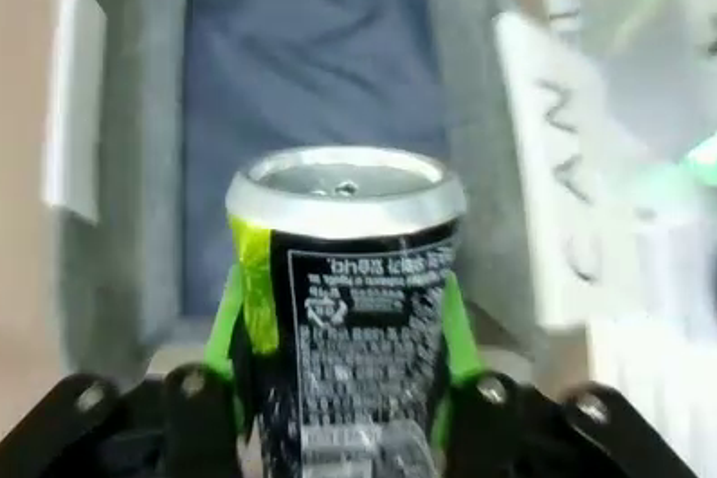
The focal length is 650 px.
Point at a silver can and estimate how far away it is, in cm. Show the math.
Pixel: (344, 228)
Endpoints: (247, 339), (442, 339)
Size in the image = 442 - 247 = 195 px
True size ~ 3.8 cm
Distance = focal length * true size / size in the image = 650 * 3.8 / 195 = 12.7 cm
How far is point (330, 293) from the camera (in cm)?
11.8
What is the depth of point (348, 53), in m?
0.373
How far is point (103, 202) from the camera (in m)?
0.344
